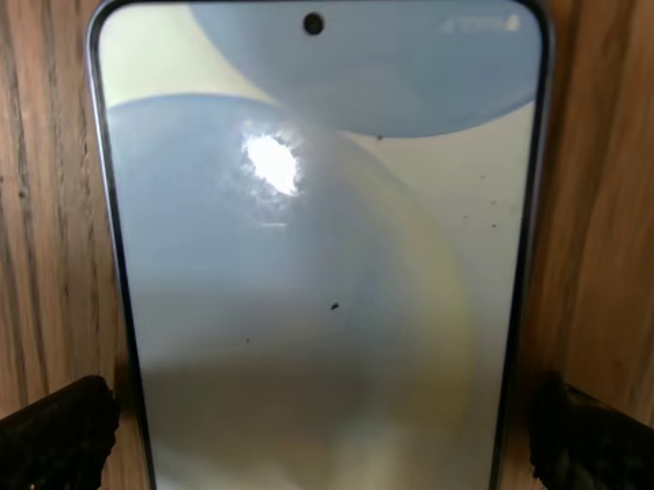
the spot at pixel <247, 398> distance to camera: 9.1 cm
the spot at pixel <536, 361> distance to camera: 9.3 cm
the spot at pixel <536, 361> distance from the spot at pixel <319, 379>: 4.6 cm
